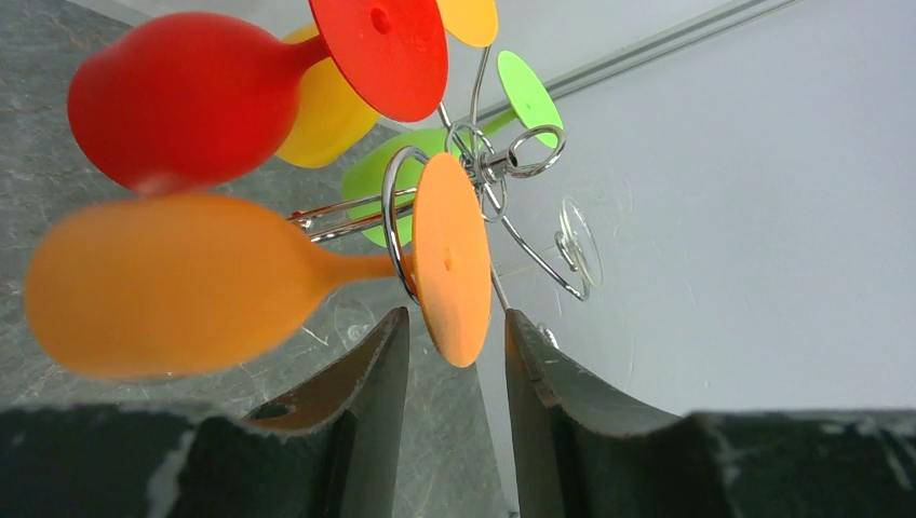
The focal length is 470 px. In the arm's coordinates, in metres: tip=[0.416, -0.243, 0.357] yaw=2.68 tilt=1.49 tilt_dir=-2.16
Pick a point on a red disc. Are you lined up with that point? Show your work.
Red disc: pixel (382, 35)
Spot straight below the gripper: (447, 322)
Error right in the image: about -0.044 m
Error up in the image: about 0.097 m
Image right, in the arm's axes = (cos(yaw), sin(yaw)) = (cos(2.68), sin(2.68)) = (-0.895, 0.445)
Image up, in the arm's axes = (-sin(yaw), cos(yaw)) = (-0.445, -0.895)
Move = error right * image right + error up * image up = -0.044 * (-0.895, 0.445) + 0.097 * (-0.445, -0.895) = (-0.004, -0.106) m
Goal = tip + move = (0.416, -0.243) + (-0.004, -0.106) = (0.412, -0.349) m
Length of the move = sqrt((-0.004)^2 + (-0.106)^2) = 0.106 m
Lined up (within 0.02 m)? 0.106 >= 0.02, so no
